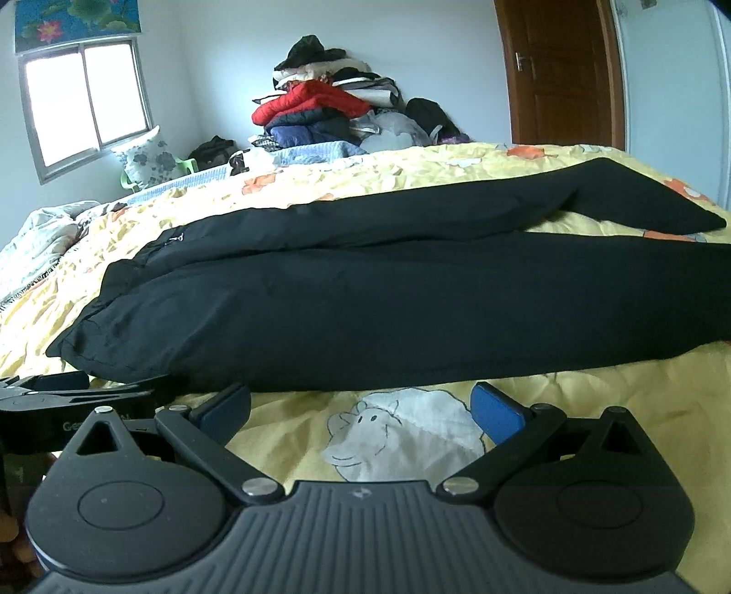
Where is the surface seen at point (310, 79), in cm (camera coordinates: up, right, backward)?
(127.9, -30.5, -158.4)

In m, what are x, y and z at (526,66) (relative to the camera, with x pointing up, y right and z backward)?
(1.595, 1.068, -1.641)

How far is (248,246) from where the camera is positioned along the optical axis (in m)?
0.35

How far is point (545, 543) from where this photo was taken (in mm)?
38

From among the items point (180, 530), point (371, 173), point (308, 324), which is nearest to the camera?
point (180, 530)

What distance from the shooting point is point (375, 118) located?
188.1 cm

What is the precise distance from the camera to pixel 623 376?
14.0 centimetres

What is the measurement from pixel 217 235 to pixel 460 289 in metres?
0.32

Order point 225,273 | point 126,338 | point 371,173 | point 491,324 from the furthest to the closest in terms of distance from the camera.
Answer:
1. point 371,173
2. point 225,273
3. point 126,338
4. point 491,324

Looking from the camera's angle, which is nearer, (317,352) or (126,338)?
(317,352)

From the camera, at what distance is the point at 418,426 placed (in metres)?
0.15

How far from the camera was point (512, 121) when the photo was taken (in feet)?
6.37

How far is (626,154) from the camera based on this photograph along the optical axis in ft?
1.62

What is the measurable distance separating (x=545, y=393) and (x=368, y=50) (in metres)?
2.54

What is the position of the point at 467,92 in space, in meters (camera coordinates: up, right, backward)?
(1.472, 0.704, -1.922)

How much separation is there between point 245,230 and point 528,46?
2338 millimetres

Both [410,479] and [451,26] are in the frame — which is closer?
[410,479]

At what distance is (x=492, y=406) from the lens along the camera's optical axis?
0.11 meters

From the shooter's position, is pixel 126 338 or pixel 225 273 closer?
pixel 126 338

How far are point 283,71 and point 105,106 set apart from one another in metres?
1.38

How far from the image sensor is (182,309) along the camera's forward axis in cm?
27.5

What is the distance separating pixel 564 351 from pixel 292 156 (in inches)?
43.66

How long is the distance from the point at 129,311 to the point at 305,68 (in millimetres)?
2037
